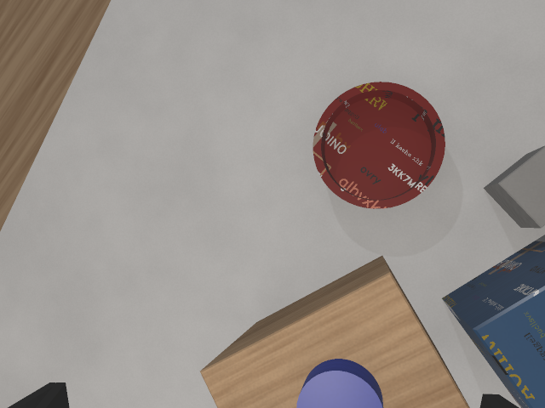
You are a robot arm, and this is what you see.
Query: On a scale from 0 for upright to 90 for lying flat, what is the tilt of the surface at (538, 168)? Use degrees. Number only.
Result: 90
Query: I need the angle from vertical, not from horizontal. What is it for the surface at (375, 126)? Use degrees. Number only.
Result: 90
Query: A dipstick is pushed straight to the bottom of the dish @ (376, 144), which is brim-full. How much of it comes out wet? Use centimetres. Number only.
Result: 0.8
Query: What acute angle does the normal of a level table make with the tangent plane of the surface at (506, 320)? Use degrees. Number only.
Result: 90
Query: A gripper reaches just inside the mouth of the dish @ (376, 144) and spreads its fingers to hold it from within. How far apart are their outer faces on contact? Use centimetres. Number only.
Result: 5.0
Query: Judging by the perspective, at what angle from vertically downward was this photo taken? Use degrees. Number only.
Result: 13
